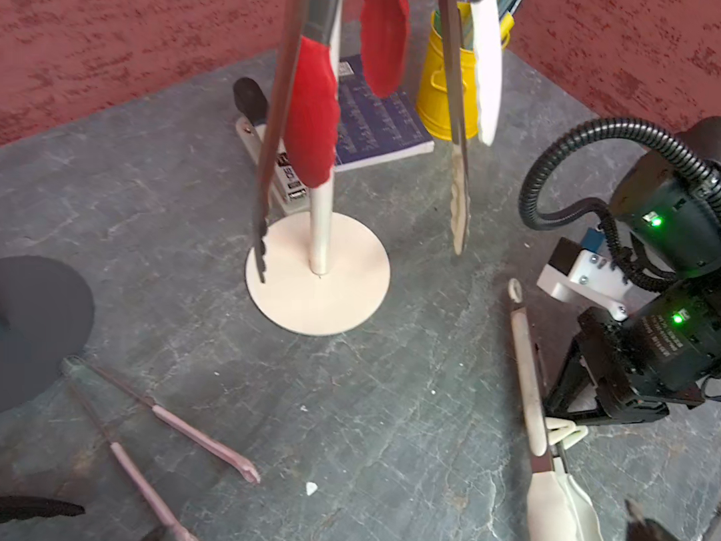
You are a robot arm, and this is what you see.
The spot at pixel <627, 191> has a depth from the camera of 10.1 inches.
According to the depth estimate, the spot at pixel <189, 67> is 23.7 inches from the camera.
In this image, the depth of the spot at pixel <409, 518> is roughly 13.3 inches.
